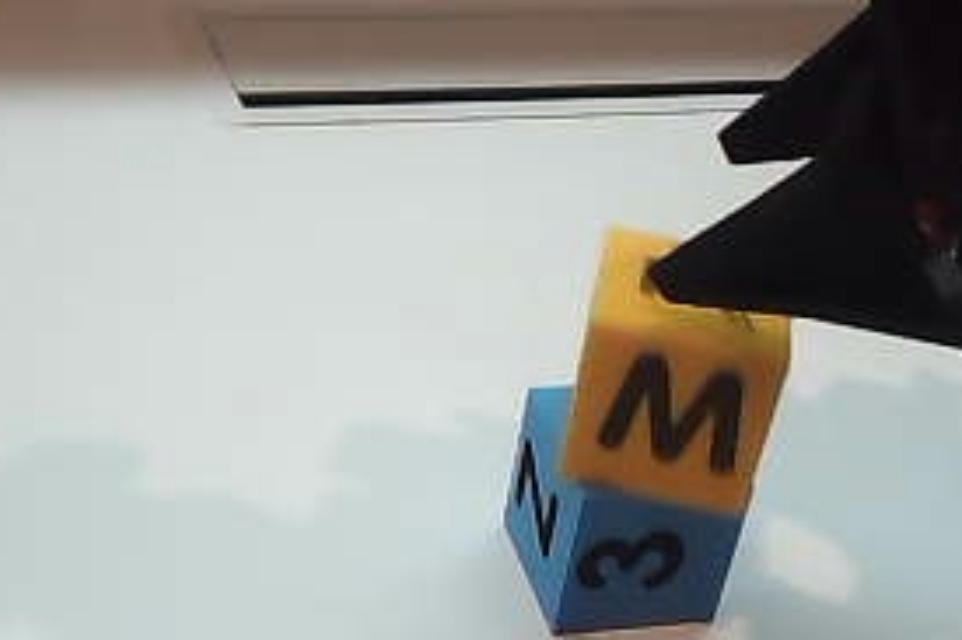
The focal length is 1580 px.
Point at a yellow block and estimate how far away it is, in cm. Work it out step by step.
Location: (673, 407)
Endpoints: (581, 349), (778, 395)
Span in pixels = sqrt((778 - 581)^2 + (395 - 349)^2) = 202 px
Real span ≈ 5.1 cm
Depth = focal length * real span / span in pixels = 1580 * 5.1 / 202 = 39.9 cm
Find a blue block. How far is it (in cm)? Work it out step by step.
Location: (613, 557)
Endpoints: (509, 499), (735, 546)
Span in pixels = sqrt((735 - 509)^2 + (546 - 499)^2) = 231 px
Real span ≈ 6.6 cm
Depth = focal length * real span / span in pixels = 1580 * 6.6 / 231 = 45.1 cm
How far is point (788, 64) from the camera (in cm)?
78.3
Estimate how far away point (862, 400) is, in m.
0.56
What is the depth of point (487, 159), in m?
0.67
